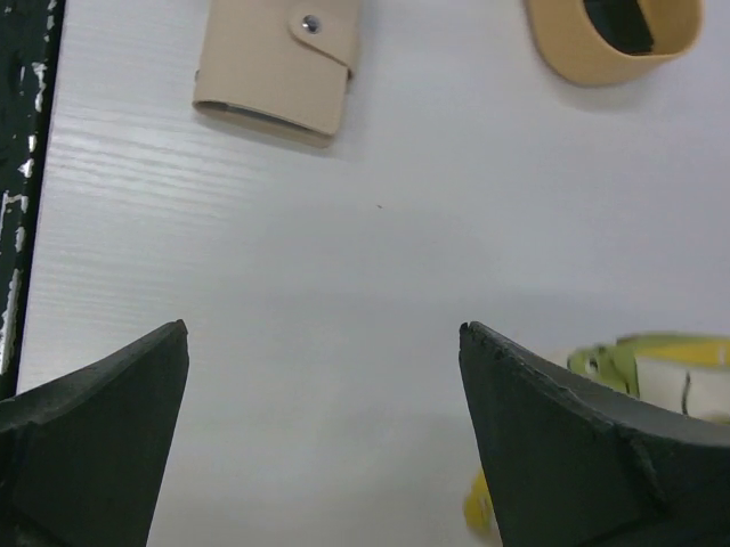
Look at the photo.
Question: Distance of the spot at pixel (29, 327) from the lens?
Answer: 21.4cm.

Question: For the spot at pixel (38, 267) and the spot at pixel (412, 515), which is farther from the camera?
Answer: The spot at pixel (412, 515).

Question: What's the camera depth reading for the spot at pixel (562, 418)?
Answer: 8.6cm.

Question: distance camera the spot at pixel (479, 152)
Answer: 31.0cm.

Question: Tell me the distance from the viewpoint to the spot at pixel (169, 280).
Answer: 23.8cm.

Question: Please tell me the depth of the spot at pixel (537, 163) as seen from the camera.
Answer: 32.5cm.

